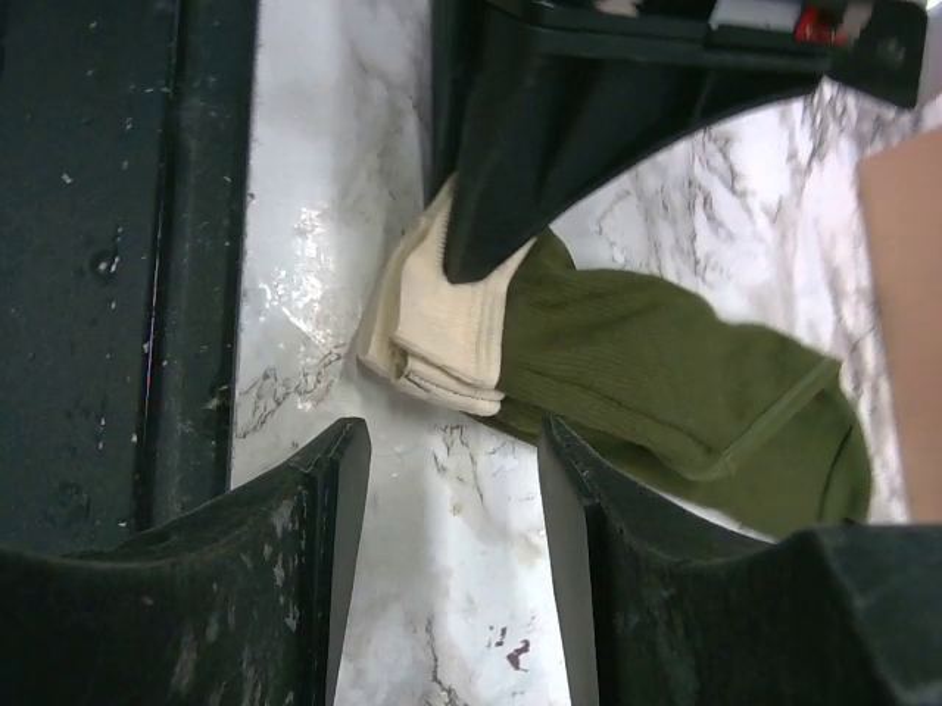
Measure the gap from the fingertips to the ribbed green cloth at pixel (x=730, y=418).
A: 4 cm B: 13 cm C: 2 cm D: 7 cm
B
